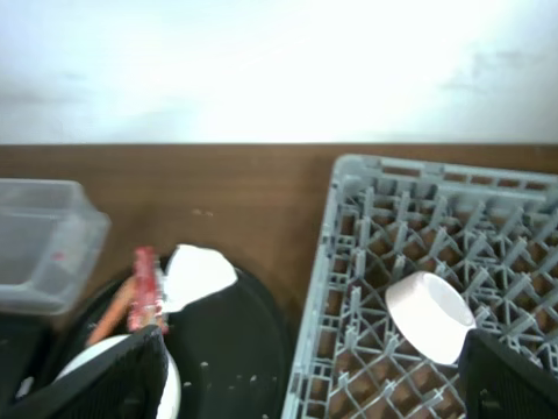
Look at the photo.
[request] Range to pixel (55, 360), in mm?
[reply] ~578 mm
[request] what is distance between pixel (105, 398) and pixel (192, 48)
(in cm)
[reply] ~62.1 cm
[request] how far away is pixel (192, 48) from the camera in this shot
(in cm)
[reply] ~61.0 cm
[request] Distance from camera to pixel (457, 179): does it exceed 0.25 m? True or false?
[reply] true
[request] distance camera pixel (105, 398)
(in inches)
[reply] ~2.8 in
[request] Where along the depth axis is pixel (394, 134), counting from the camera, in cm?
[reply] ~70.7 cm
